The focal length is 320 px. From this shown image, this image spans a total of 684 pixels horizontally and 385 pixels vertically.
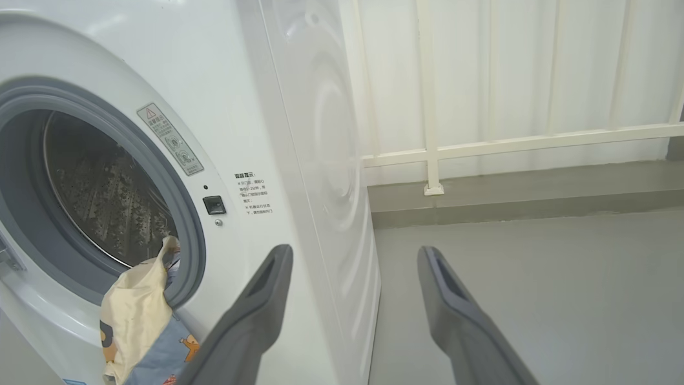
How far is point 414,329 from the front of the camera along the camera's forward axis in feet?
2.364

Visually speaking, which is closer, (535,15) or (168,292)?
(168,292)

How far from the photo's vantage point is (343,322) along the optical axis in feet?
1.558

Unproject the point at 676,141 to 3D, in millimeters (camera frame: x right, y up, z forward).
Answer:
(1232, 191, 1123)

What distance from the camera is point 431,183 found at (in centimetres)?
126.4

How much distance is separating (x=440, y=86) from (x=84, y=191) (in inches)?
43.21

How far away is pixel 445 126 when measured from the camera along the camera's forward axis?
123.4 centimetres

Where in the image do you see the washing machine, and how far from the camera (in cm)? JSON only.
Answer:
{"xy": [321, 133], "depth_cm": 45.5}

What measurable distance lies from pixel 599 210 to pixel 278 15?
3.805ft

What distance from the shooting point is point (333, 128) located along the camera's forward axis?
52.2 centimetres

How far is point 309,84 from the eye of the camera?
1.383 ft

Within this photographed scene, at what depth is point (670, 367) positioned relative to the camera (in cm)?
50.1

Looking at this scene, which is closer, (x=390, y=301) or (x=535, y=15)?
(x=390, y=301)

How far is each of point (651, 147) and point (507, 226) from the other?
0.664m

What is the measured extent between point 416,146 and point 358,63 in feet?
1.238

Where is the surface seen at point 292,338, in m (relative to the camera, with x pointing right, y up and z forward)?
(-0.065, -0.192, 0.399)

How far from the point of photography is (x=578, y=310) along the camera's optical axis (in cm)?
67.2

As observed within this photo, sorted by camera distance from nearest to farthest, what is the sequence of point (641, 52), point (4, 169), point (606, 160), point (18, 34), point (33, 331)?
point (18, 34)
point (4, 169)
point (33, 331)
point (641, 52)
point (606, 160)
